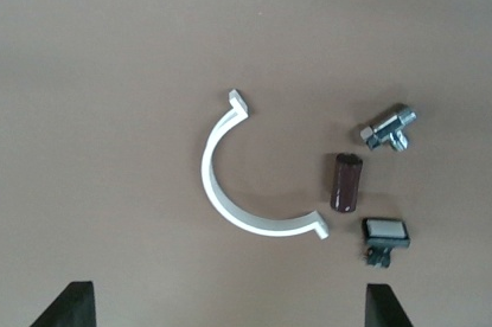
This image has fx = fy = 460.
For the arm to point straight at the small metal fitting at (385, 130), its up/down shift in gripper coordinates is 3.9 cm up.
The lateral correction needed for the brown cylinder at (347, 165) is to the right.
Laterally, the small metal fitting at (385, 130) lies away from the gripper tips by 14.3 cm to the right.
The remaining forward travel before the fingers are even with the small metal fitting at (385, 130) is 32.2 cm.
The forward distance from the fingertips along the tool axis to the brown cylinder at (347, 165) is 32.8 cm.
